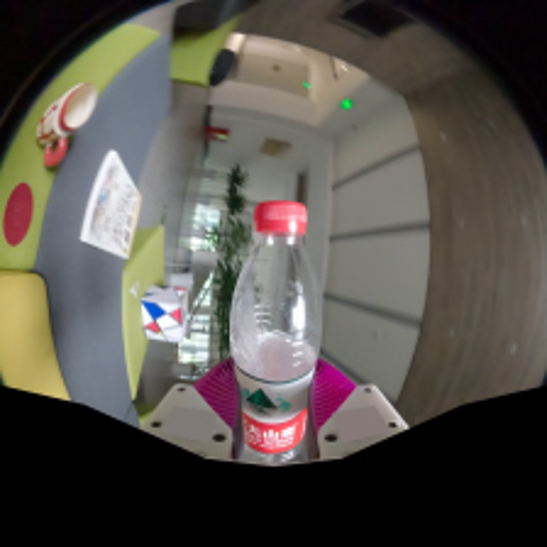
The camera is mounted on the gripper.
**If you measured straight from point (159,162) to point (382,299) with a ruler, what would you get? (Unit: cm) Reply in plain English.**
Point (159,162) and point (382,299) sit about 341.4 centimeters from each other.

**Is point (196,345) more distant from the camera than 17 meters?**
no

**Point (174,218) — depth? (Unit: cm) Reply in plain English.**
Along the camera's viewing axis, point (174,218) is 327.2 centimeters out.

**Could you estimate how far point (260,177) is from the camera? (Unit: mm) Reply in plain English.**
In this image, the depth of point (260,177) is roughly 6769 millimeters.

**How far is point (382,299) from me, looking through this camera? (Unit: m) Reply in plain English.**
From the lens, point (382,299) is about 2.896 meters away.

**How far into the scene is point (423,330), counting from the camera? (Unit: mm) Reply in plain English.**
The depth of point (423,330) is 2073 millimeters.

